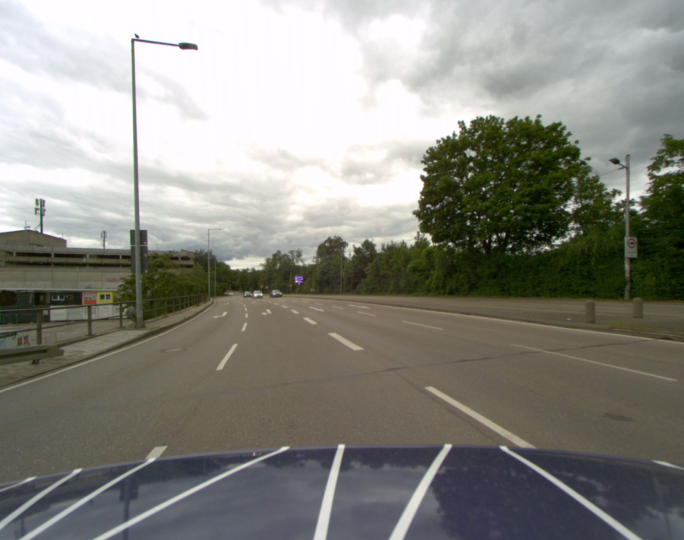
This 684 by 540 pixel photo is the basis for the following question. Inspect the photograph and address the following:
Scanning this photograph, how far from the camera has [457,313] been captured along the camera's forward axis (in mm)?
15230

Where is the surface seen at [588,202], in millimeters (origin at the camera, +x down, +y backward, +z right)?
(-4873, -23350, 18060)

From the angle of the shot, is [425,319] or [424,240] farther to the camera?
[424,240]

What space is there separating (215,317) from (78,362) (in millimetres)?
12327

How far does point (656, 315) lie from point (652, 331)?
7.37m

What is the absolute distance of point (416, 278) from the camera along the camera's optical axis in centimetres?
3785

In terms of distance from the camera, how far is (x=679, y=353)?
21.3ft

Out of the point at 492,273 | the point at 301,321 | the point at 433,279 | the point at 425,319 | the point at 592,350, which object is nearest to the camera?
the point at 592,350

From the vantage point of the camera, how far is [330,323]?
14.3m

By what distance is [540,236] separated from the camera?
26.9 m

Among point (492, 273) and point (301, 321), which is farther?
point (492, 273)

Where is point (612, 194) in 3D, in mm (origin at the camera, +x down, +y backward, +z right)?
(-5087, -21648, 18331)

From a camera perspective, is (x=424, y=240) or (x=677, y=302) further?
(x=424, y=240)

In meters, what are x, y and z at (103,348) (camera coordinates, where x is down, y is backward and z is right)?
(2.34, -9.20, -7.02)

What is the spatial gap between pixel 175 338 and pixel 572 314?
16.0 metres

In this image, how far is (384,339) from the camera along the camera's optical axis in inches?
372

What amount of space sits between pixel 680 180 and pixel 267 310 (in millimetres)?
25489

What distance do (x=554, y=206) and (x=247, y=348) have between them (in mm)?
22641

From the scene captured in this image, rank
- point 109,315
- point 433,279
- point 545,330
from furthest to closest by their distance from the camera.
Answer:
point 109,315, point 433,279, point 545,330

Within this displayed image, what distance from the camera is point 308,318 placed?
654 inches

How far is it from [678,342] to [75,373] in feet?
44.2

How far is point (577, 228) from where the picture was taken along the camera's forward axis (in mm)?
22217

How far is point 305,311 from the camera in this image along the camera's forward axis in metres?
21.1
